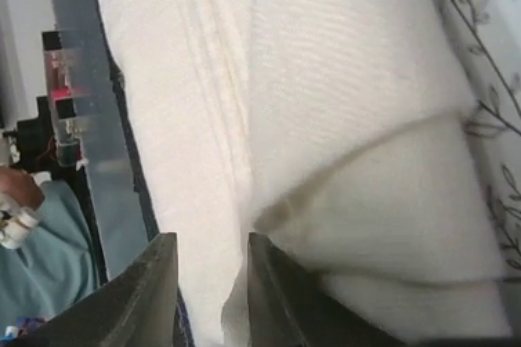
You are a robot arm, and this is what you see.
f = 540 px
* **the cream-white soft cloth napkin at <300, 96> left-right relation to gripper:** right
